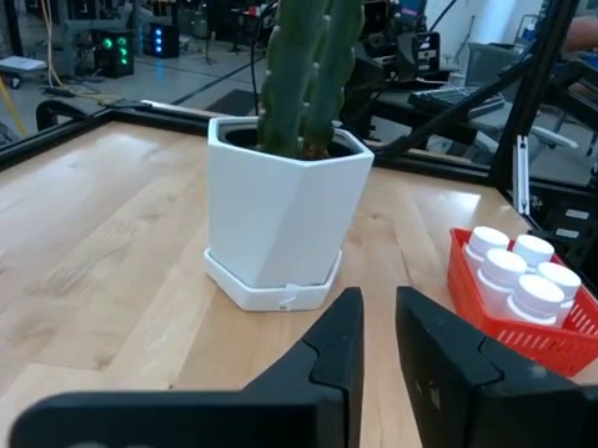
Prompt: What is the lateral distance, with direction, from the gripper tips to the round cap at column 533, row 248? Measure in mm. No need to be exact. Positive means right.
Response: 178

Prompt: how far to the basket at column 564, row 348 from gripper tips in each direction
Measure in mm. No need to be exact. Positive means right and down and forward.
Response: (176, 152, 183)

Prompt: Say which of the cactus at column 320, row 24 and the pill bottle at column 501, row 270 is closer to the gripper's fingertips.
Response: cactus

Prompt: if the hand moves 100 millimeters straight ahead, does it still fall short of the round cap at column 533, row 248
(yes/no)
Response: Yes.

